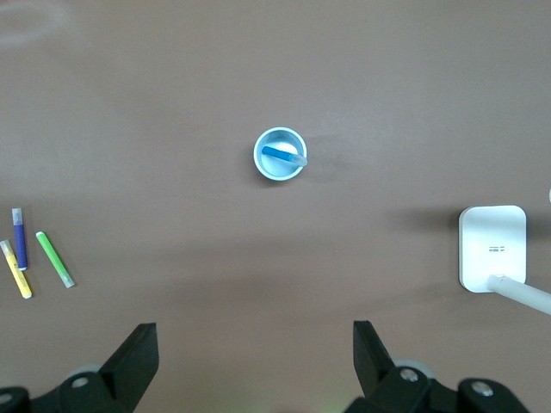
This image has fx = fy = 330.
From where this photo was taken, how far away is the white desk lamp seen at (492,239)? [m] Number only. 0.637
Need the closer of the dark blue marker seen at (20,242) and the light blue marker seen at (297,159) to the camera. light blue marker
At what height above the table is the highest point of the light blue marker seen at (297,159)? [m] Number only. 0.104
